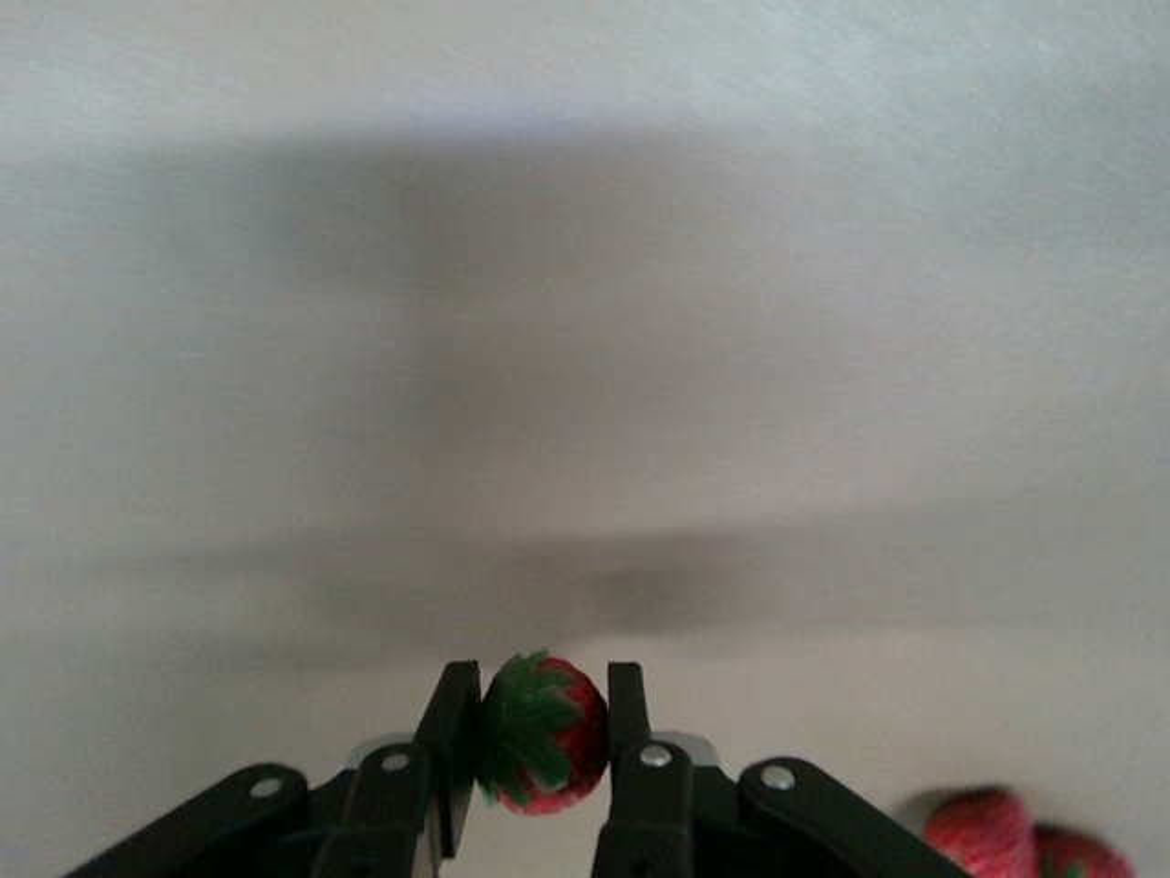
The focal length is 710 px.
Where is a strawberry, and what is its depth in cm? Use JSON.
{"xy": [542, 754], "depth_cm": 13.4}
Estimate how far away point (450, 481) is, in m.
0.18
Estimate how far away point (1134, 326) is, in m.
0.16
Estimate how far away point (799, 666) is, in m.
0.20
